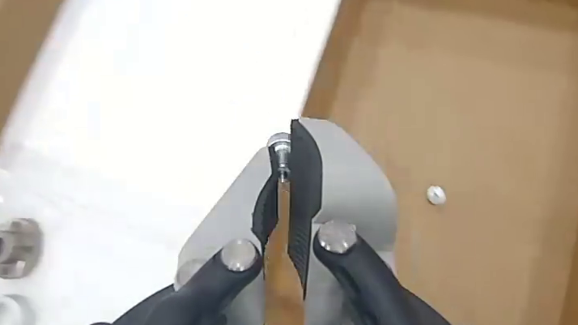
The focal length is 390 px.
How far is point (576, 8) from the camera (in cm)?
31.3
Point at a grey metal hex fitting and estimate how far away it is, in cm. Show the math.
Position in the image: (14, 249)
Edge pixels: (5, 223), (26, 276)
Size in pixels = √((26 − 5)² + (276 − 223)²) = 57 px
True size ≈ 5.1 cm
Depth = focal length × true size ÷ size in pixels = 390 × 5.1 ÷ 57 = 34.9 cm
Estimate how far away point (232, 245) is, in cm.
8.5
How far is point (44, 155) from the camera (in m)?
0.383
